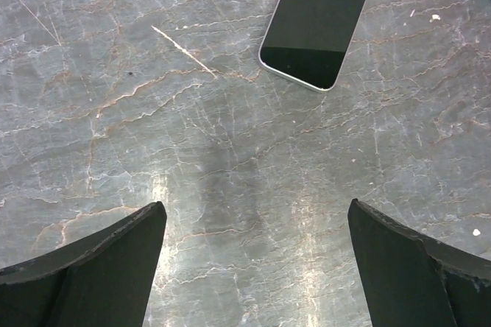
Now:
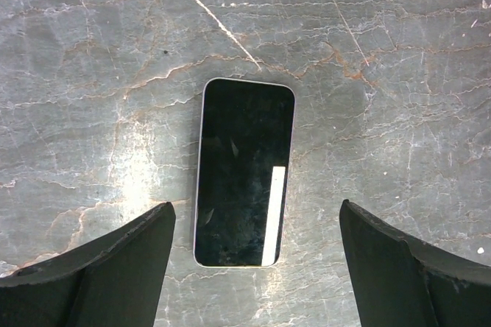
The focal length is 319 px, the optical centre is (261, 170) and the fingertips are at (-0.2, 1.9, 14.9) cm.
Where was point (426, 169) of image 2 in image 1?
[396, 152]
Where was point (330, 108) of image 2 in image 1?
[287, 104]
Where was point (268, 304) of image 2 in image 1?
[253, 307]
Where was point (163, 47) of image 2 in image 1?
[128, 69]
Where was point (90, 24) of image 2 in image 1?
[66, 59]
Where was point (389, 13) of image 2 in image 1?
[328, 15]
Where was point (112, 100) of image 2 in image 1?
[87, 119]
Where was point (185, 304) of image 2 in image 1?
[168, 312]
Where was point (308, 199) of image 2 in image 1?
[279, 193]
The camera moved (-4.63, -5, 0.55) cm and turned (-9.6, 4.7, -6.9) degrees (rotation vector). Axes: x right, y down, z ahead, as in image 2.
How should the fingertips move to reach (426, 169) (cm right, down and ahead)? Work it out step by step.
Match in image 1: (396, 152)
Lens distortion: small
Without the rotation = (396, 152) rotated by (9.6, -4.7, 6.9) degrees = (373, 114)
Parallax in y = 114 - 169 = -55 px
Pixels from centre = 114 - 170 = -56 px
Depth = (focal length × move down - pixels from centre × move ahead) / parallax = (319 × (-5) - (-56) × 0.55) / (-55) = (-1595 - (-30.8)) / (-55) = -1564.2 / (-55) = 28.4 cm
Right of the camera ≈ 14.8 cm
Down from the camera ≈ -0.1 cm
Offset = (right, down, depth) - fingertips = (14.8, -0.1, 28.4) - (-0.2, 1.9, 14.9) = (15.0, -2.0, 13.5) cm
If I closed now, would that point be between the fingertips? no
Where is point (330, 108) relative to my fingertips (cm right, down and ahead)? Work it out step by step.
Match in image 1: (287, 104)
Lens distortion: small
Without the rotation = (287, 104) rotated by (9.6, -4.7, 6.9) degrees = (273, 48)
Parallax in y = 48 - 108 = -60 px
Pixels from centre = 48 - 170 = -122 px
Depth = (focal length × move down - pixels from centre × move ahead) / parallax = (319 × (-5) - (-122) × 0.55) / (-60) = (-1595 - (-67.1)) / (-60) = -1527.9 / (-60) = 25.5 cm
Right of the camera = (x - centre x) × depth / focal length = (330 - 261) × 25.5 / 319 = 5.5 cm
Down from the camera = (y - centre y) × depth / focal length = (108 - 170) × 25.5 / 319 = -5.0 cm
Offset = (right, down, depth) - fingertips = (5.5, -5.0, 25.5) - (-0.2, 1.9, 14.9) = (5.7, -6.9, 10.6) cm
If I closed now, would that point be between the fingertips? no
